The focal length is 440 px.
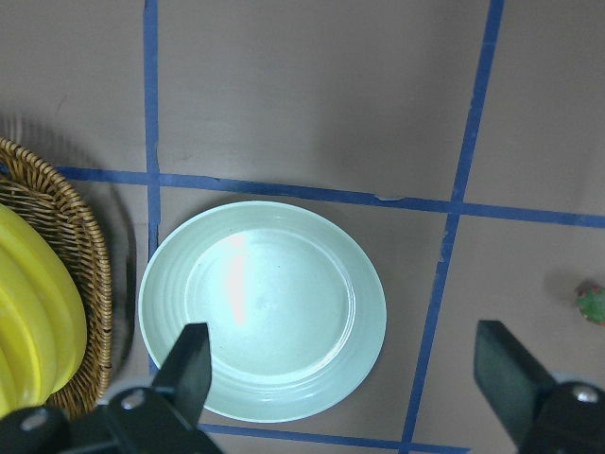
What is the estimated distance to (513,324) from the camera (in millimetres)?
377

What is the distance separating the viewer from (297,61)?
0.32 metres

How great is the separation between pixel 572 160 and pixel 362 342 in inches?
8.50

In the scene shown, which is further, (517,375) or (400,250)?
(400,250)

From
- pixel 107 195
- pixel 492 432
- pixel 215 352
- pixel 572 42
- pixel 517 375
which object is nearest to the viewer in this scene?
pixel 517 375

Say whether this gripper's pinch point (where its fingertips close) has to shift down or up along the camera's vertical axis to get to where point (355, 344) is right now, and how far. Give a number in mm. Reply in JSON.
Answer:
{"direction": "down", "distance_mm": 60}

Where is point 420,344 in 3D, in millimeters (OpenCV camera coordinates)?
(96, 104, 385)

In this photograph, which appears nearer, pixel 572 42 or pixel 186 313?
pixel 572 42

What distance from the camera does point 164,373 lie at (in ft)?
0.37

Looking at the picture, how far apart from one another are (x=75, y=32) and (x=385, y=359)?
0.35 metres

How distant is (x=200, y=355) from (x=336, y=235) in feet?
0.70

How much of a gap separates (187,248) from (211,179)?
57 millimetres

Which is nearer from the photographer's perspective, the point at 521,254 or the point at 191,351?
the point at 191,351

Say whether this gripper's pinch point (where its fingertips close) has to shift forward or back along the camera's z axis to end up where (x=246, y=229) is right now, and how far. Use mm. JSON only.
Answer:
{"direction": "forward", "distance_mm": 186}

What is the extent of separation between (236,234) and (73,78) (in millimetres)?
165

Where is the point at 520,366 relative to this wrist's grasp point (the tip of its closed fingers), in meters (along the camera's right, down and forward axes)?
(0.043, -0.002, -0.045)

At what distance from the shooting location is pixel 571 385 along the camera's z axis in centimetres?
10.2

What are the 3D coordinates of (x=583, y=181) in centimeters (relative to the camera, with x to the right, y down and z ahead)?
(21.1, -3.4, 33.8)

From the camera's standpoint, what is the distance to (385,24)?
0.31m

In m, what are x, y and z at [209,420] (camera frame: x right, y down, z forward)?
(-0.094, 0.183, 0.415)

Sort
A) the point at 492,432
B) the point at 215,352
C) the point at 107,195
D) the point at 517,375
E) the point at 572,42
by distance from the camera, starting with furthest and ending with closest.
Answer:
the point at 492,432, the point at 215,352, the point at 107,195, the point at 572,42, the point at 517,375

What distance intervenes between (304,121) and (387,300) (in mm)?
162

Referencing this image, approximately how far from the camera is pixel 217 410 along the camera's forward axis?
14.93 inches

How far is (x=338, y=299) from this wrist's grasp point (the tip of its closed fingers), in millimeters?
208

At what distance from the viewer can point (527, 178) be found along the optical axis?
0.34 metres

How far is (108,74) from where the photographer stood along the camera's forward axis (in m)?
0.32

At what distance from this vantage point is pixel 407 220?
35.1 cm
